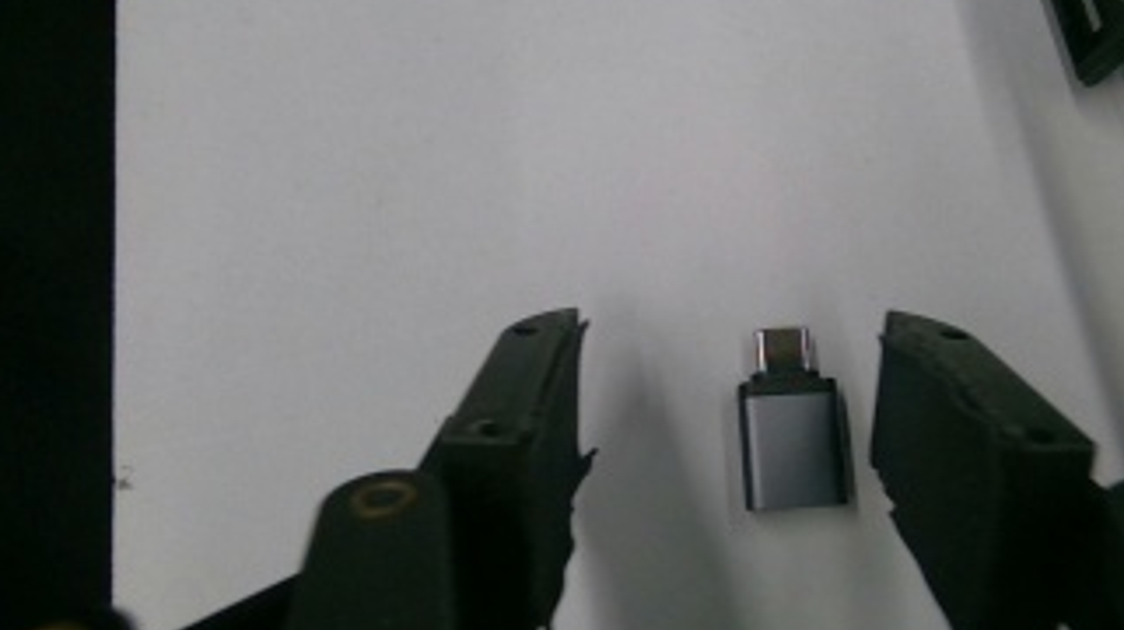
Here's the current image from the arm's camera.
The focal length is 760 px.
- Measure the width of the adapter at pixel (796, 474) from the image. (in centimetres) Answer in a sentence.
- To grasp the adapter at pixel (796, 474), the gripper must open about 1.5 centimetres.
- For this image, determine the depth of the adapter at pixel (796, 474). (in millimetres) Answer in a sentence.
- The estimated depth of the adapter at pixel (796, 474) from the camera is 109 millimetres.
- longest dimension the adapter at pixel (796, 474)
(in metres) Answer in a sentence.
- From one end to the other, the adapter at pixel (796, 474) is roughly 0.026 metres.
